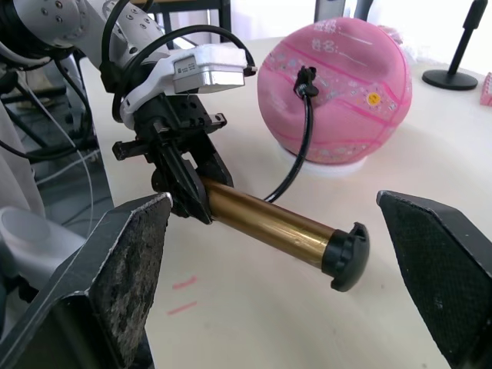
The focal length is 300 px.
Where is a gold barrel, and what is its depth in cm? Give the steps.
Location: (293, 234)
Edges: (255, 238), (269, 203)
Apparent size = √((269 - 255)² + (238 - 203)²) = 38 px
Real size ≈ 2.7 cm
Depth = focal length × real size / apparent size = 300 × 2.7 / 38 = 21.3 cm
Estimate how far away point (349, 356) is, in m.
0.199
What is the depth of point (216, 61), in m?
0.199
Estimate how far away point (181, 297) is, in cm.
23.3
